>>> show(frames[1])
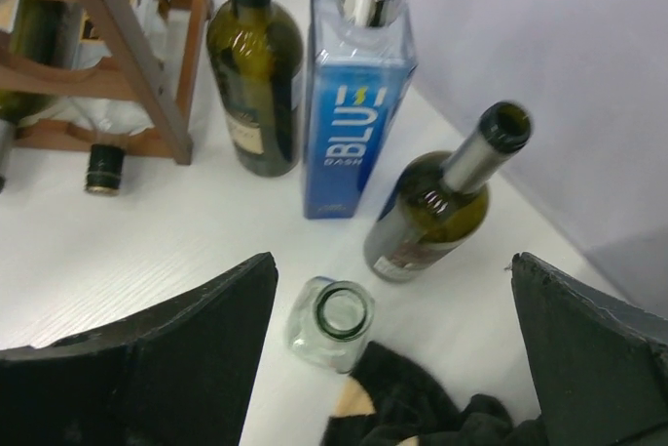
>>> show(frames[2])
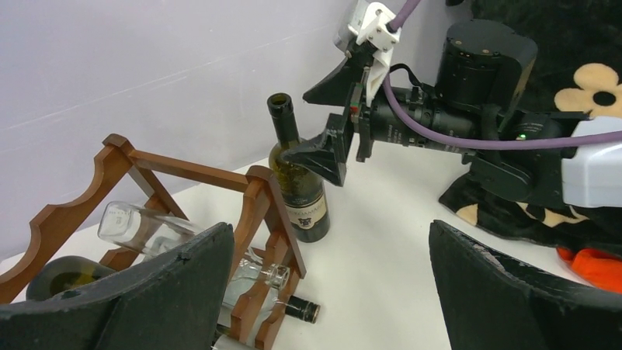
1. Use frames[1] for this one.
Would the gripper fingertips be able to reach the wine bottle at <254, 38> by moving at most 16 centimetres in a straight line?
no
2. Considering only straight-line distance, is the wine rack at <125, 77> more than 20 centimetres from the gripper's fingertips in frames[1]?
yes
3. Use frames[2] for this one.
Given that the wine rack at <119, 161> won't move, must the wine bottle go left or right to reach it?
left
